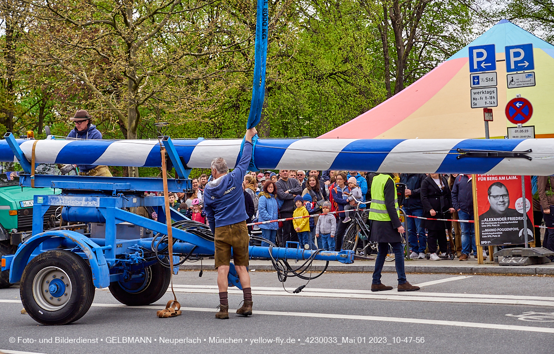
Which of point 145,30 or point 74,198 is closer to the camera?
point 74,198

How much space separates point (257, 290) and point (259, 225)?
395 cm

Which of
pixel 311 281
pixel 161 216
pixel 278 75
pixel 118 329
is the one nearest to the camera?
pixel 118 329

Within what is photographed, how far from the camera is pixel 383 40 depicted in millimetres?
26891

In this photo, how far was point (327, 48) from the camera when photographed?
2895 centimetres

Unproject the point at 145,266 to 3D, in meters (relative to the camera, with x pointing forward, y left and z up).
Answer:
(8.05, 1.70, -1.15)

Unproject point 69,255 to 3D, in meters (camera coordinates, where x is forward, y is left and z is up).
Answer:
(7.38, 2.45, -0.93)

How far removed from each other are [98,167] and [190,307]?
7.74ft

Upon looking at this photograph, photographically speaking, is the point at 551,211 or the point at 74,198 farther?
the point at 551,211

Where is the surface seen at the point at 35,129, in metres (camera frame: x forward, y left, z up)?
(35.94, 13.85, 2.72)

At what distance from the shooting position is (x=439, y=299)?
27.3ft

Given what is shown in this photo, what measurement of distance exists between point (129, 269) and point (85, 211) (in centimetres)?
92

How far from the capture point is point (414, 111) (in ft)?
47.6

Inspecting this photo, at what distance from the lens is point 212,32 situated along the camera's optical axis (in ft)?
69.2

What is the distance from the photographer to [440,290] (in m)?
9.16

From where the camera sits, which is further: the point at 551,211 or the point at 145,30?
the point at 145,30

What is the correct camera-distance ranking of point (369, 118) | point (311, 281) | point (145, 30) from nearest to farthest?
point (311, 281), point (369, 118), point (145, 30)

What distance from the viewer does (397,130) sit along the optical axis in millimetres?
14125

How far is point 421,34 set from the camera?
28016 millimetres

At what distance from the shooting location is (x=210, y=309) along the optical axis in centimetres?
823

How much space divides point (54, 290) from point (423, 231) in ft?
26.4

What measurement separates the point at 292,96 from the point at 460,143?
2146 cm

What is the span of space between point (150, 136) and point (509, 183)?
25.9m
